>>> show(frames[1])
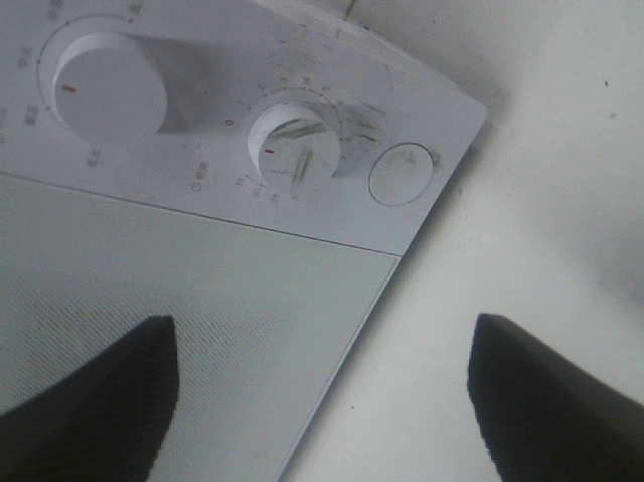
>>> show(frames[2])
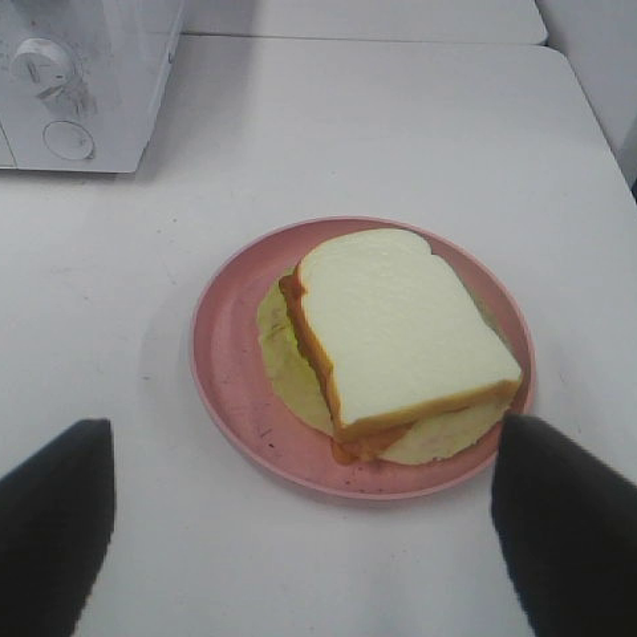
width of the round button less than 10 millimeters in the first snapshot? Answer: no
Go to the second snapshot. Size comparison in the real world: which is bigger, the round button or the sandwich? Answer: sandwich
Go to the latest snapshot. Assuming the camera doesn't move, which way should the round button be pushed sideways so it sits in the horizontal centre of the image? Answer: right
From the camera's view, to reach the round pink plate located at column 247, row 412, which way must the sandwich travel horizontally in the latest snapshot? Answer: left
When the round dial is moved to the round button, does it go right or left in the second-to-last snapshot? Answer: right
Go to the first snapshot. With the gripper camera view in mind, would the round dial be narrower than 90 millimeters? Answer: yes
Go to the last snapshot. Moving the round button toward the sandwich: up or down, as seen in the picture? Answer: down
